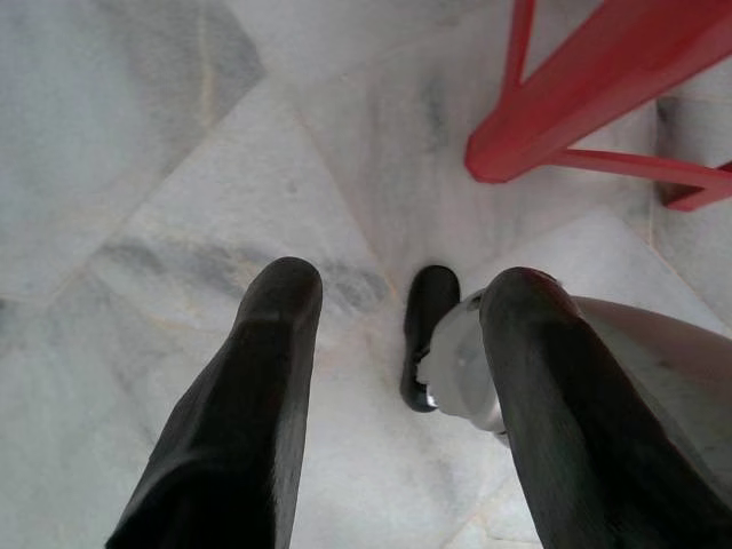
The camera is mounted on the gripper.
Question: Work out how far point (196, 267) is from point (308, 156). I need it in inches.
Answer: 8.6 in

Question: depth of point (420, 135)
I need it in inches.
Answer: 25.3 in

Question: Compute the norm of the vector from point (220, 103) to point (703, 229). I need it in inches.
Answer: 27.9 in

